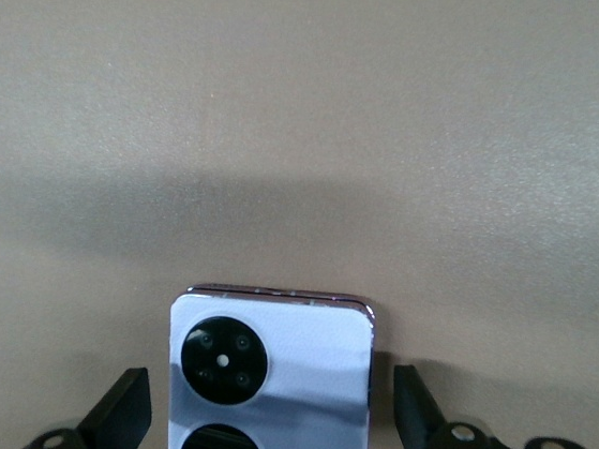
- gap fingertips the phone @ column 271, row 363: 25 mm
